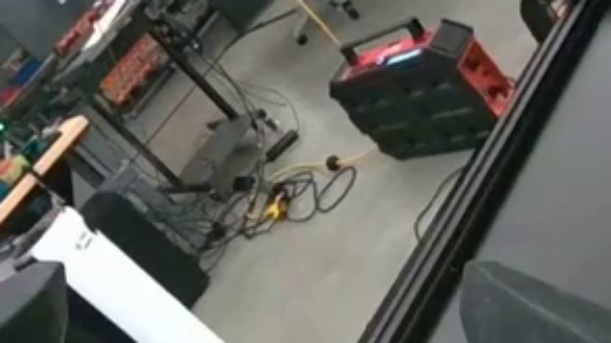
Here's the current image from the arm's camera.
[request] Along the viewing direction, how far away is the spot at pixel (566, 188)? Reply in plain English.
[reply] 0.52m or so.
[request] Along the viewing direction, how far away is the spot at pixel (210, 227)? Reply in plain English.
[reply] 3.11m or so.
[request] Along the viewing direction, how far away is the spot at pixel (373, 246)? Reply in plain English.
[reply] 2.23m or so.
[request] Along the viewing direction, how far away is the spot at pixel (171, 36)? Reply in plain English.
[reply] 3.43m or so.
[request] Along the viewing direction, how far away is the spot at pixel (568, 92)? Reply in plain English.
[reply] 0.61m or so.
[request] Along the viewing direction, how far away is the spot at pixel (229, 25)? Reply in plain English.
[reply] 5.27m or so.
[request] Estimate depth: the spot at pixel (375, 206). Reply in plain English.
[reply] The camera is 2.38m from the spot at pixel (375, 206).
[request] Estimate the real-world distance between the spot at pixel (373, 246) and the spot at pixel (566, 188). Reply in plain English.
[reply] About 1.72m, straight-line.
